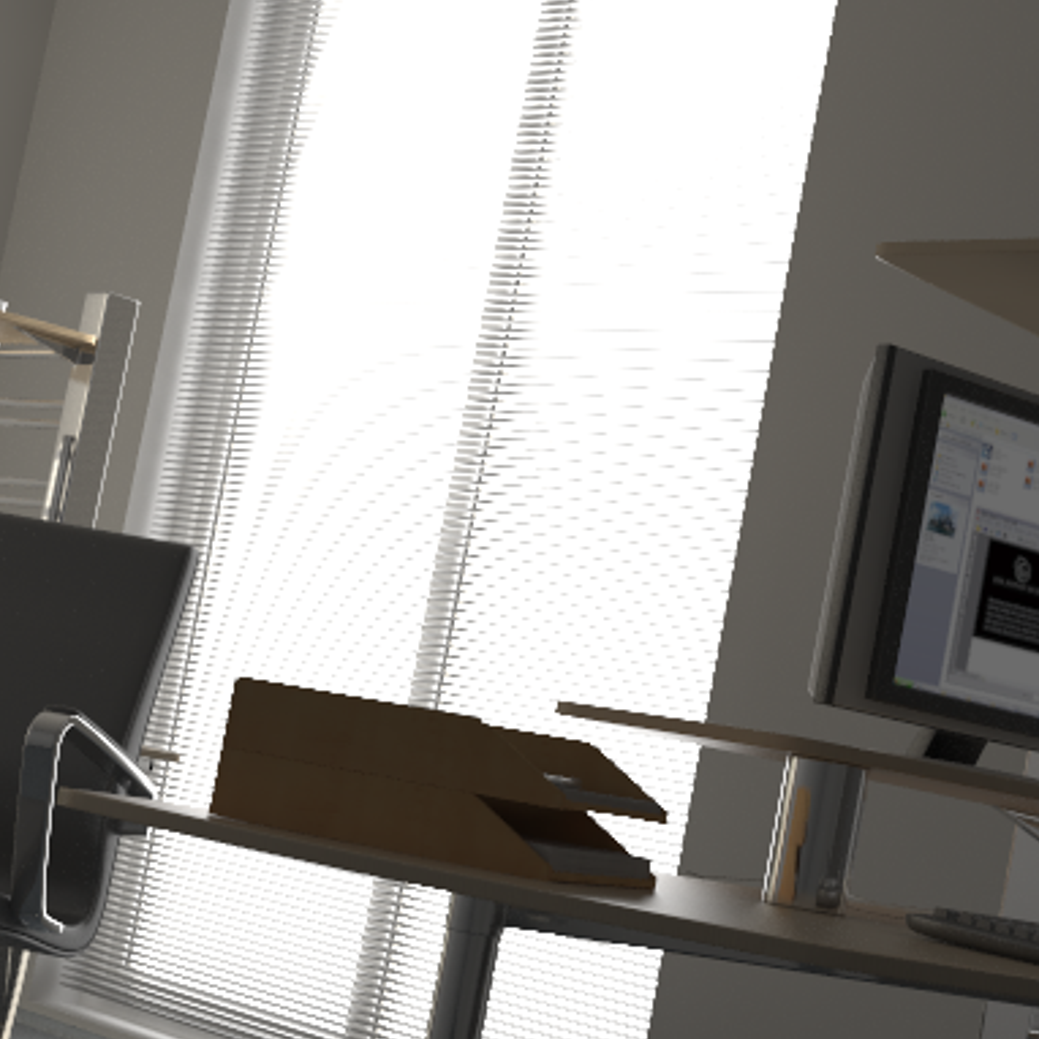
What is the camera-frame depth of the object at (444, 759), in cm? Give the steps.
Opposite edges: (225, 730), (660, 803)
Actual span parallel to the image plane ≈ 37.0 cm
Span in the image = √((660 - 225)² + (803 - 730)²) = 441 px
Focal length ≈ 2410 px
Depth = focal length × actual span / span in the image = 2410 × 37.0 / 441 = 202.2 cm
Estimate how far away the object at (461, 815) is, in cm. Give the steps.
Opposite edges: (217, 784), (646, 860)
Actual span parallel to the image plane ≈ 36.5 cm
Span in the image = √((646 - 217)² + (860 - 784)²) = 436 px
Depth = focal length × actual span / span in the image = 2410 × 36.5 / 436 = 201.8 cm
